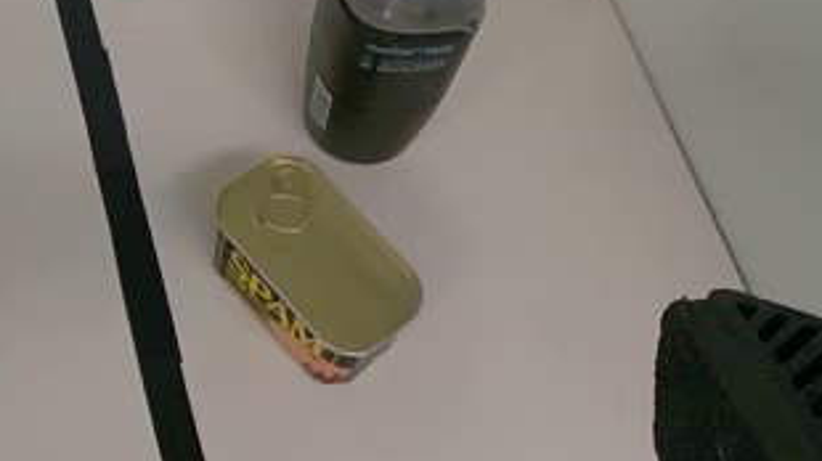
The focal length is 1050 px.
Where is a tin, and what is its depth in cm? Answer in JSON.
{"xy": [316, 266], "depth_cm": 46.4}
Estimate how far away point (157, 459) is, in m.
0.459
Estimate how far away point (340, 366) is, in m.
0.468
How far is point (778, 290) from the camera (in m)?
0.549
